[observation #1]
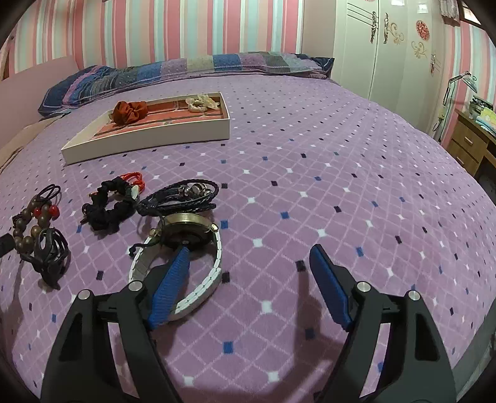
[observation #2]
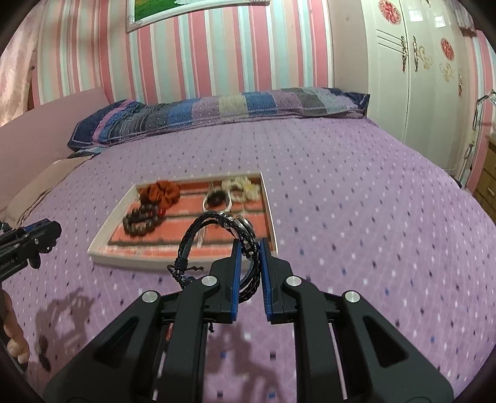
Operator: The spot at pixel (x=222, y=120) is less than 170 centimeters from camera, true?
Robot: Yep.
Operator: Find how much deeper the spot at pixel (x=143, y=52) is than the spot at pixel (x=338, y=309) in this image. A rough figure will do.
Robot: ~115 centimeters.
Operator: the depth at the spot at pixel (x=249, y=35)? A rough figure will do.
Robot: ~120 centimeters.
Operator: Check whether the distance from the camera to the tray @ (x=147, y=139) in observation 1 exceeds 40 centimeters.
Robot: Nope.
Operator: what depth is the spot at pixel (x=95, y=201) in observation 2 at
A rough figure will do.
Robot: ~45 centimeters.
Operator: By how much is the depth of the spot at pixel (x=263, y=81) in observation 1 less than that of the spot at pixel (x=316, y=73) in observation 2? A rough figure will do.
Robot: 61 centimeters.
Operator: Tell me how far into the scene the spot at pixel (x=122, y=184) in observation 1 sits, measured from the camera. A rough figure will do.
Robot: ~17 centimeters.
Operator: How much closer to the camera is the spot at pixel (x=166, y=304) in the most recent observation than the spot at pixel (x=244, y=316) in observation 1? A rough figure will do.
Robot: 4 centimeters.
